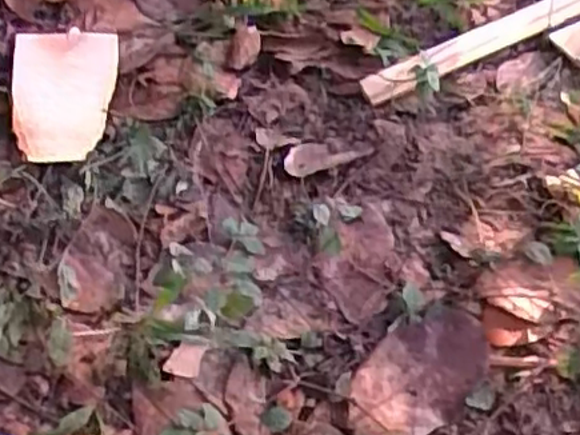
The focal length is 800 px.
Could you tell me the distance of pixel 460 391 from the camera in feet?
2.332

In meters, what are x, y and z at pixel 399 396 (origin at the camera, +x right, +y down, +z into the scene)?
(0.099, 0.162, 0.715)

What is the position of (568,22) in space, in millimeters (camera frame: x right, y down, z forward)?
(359, -252, 1011)

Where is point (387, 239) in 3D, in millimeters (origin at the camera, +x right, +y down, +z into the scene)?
(101, 23, 818)

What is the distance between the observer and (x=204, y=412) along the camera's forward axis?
0.686 metres

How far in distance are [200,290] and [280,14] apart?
1.337 feet

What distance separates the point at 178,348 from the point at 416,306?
0.231 m

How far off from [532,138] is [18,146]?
0.579 metres

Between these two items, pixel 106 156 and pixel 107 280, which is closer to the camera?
pixel 107 280

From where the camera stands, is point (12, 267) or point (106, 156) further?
point (106, 156)

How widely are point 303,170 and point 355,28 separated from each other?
228 mm

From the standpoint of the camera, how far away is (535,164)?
87.4 cm

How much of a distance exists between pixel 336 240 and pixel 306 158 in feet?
0.407

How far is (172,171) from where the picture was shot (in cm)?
90.1

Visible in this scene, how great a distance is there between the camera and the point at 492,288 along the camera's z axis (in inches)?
30.10

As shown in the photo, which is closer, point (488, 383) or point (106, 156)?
point (488, 383)

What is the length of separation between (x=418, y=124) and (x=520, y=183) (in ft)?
0.464

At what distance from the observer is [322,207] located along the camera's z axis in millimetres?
807

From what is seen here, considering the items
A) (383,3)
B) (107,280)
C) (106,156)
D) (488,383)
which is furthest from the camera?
(383,3)

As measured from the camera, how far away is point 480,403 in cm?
71.5

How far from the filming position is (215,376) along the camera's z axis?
0.741 m

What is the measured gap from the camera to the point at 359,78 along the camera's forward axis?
954 mm

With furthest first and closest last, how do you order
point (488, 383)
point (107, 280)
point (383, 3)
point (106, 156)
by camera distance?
1. point (383, 3)
2. point (106, 156)
3. point (107, 280)
4. point (488, 383)
